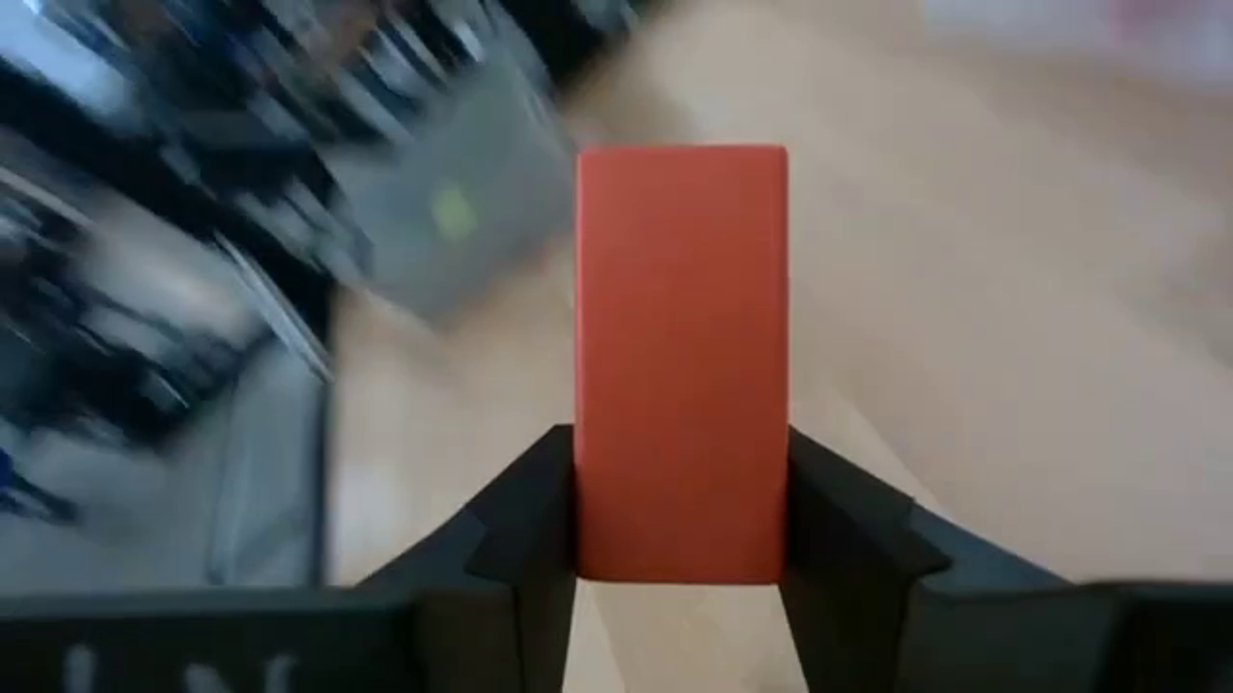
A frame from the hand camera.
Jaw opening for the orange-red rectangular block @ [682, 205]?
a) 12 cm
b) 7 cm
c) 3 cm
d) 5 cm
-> c)
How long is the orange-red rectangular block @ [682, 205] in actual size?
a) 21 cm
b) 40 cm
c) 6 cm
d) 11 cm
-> c)
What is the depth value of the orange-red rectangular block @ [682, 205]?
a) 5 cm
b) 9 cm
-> b)
